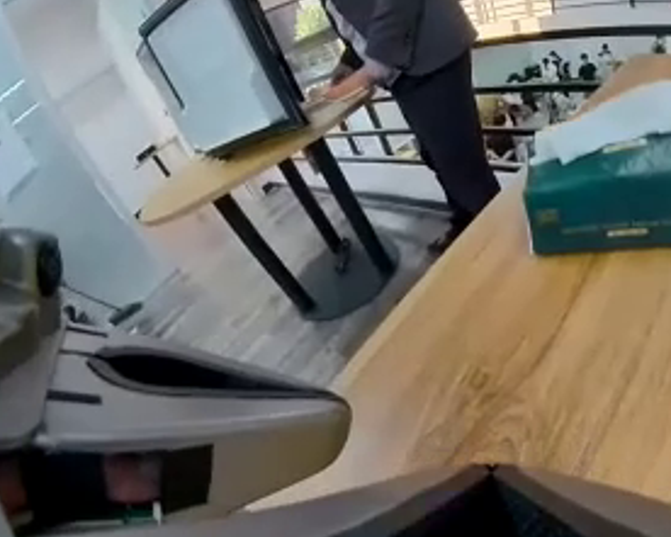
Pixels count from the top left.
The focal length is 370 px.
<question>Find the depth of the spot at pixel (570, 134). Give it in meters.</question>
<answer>Close to 0.218 m.</answer>
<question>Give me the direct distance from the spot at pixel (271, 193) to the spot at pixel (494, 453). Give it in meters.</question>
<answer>I'd say 3.243 m.</answer>
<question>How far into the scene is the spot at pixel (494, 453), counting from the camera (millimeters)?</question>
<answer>The spot at pixel (494, 453) sits about 189 mm away.</answer>
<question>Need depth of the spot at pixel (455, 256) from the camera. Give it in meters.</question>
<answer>That's 0.336 m.</answer>
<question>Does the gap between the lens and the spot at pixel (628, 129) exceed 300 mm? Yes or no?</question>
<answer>no</answer>
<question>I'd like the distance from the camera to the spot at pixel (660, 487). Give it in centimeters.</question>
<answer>Roughly 11.8 cm from the viewpoint.</answer>
